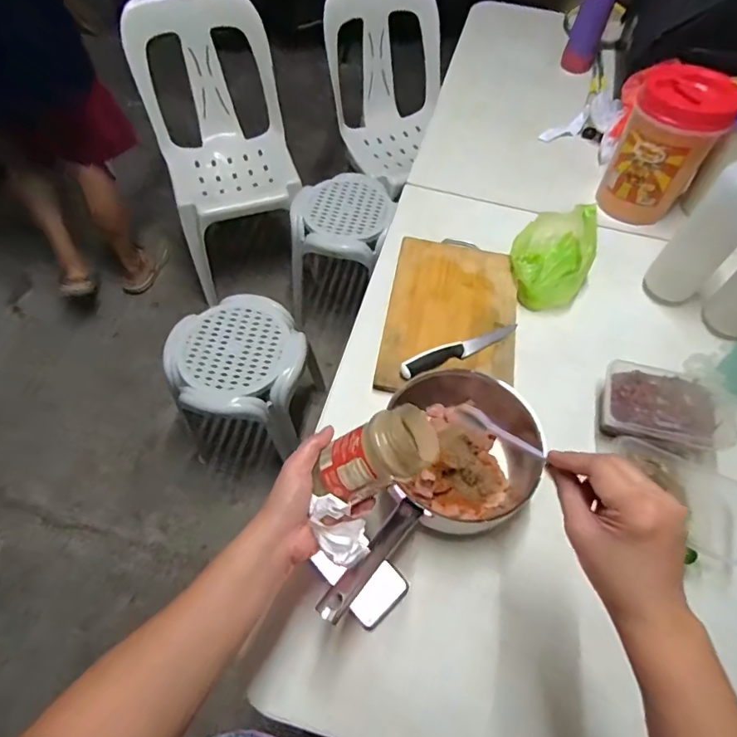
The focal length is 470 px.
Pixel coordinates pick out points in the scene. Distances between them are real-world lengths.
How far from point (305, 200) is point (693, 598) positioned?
1212mm

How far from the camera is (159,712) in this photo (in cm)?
34.0

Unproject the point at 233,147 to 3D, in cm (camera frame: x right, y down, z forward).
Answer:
(-41.0, -68.2, 145.8)

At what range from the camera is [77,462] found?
4.635ft

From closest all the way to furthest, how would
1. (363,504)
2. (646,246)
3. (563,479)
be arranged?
(563,479), (363,504), (646,246)

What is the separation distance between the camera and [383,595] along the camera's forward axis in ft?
1.867

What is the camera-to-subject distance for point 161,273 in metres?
1.693

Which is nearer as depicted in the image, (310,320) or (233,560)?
(233,560)

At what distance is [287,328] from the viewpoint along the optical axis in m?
1.122

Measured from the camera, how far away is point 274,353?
108.1cm

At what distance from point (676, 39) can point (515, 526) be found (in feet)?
3.201

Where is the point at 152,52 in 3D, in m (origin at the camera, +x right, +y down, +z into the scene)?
(-0.560, -0.826, 1.247)

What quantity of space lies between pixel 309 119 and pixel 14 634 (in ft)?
6.554

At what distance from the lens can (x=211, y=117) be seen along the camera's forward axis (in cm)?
141.9

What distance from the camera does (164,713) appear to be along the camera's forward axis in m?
0.342

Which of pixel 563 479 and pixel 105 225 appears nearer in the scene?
pixel 563 479

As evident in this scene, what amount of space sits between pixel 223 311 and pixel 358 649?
0.822 meters

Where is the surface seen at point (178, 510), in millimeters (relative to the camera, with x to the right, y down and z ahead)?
(-516, 389, 1300)

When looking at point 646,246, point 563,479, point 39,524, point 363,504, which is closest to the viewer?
point 563,479

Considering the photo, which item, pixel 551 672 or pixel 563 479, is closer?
pixel 563 479

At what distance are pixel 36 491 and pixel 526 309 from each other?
57.45 inches

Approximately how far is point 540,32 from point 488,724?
1.520 m

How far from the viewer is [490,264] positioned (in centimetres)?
83.4
